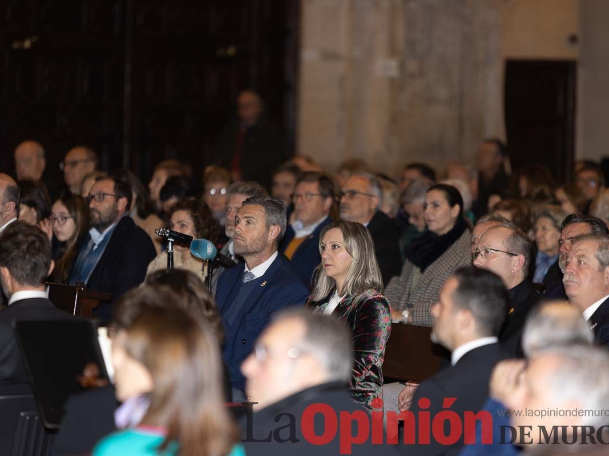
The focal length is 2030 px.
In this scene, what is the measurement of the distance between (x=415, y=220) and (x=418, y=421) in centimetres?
1019

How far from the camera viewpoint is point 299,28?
25177mm

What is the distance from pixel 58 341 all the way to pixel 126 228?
6564mm

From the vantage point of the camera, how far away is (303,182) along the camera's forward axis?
16595mm

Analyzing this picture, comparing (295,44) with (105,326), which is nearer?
(105,326)

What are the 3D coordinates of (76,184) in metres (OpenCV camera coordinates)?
(-2.20, -0.42, 19.64)

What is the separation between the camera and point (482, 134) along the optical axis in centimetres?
2575

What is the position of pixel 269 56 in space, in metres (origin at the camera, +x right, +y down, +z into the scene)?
(-0.45, -2.17, 25.67)

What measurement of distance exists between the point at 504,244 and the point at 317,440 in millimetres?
5015

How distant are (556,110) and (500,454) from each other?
22.4 meters

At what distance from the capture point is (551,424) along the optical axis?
20.7ft

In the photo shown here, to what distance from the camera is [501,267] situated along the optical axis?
11.6 meters

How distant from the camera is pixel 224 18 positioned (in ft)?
82.9

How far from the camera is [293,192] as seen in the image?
16841mm

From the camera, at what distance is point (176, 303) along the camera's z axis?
255 inches

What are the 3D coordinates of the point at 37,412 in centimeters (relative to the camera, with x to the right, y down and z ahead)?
(-117, 81, 892)

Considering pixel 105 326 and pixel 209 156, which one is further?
pixel 209 156

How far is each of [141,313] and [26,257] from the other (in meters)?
3.47

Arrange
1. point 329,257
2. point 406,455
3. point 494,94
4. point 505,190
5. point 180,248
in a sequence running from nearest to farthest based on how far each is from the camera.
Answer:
point 406,455
point 329,257
point 180,248
point 505,190
point 494,94

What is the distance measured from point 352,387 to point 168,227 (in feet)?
14.4

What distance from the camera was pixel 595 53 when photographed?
2783cm

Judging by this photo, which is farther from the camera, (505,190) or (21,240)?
(505,190)

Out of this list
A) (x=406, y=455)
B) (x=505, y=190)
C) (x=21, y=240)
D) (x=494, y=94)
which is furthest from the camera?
(x=494, y=94)
